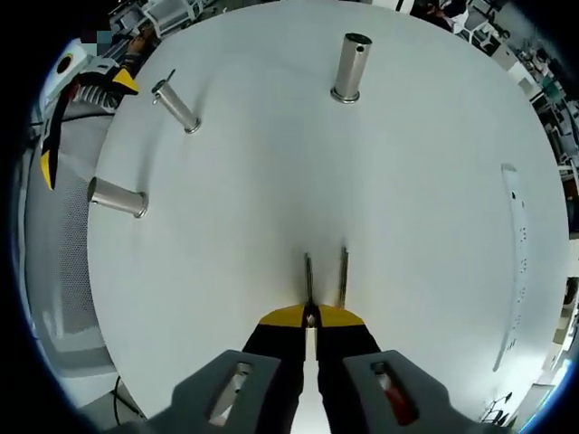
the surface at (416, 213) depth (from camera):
12 cm
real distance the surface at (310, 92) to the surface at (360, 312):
18 cm
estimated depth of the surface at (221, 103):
14 cm
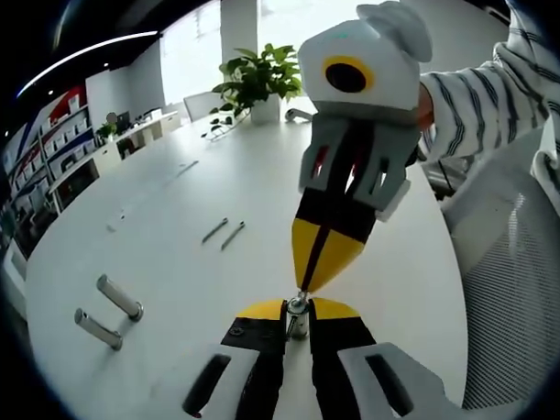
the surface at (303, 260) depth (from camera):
12 cm
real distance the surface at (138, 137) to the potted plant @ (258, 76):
349 cm
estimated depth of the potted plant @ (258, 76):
63 cm
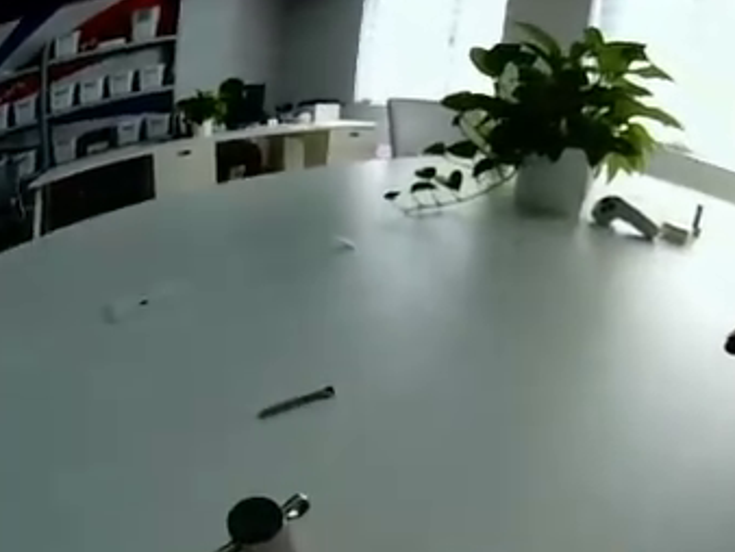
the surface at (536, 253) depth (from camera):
57 cm
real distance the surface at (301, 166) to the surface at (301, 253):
318 cm
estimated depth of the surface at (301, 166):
358 cm
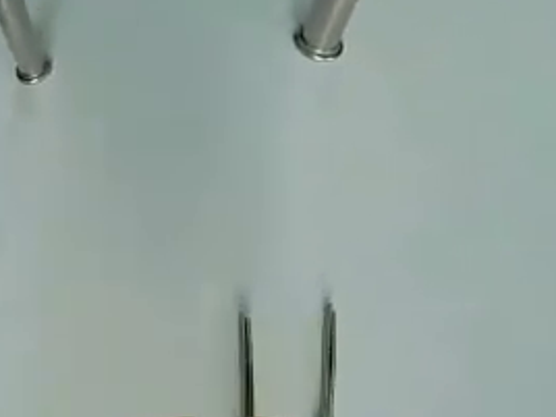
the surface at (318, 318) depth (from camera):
16 cm
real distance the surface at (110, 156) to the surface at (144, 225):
3 cm
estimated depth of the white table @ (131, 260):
16 cm
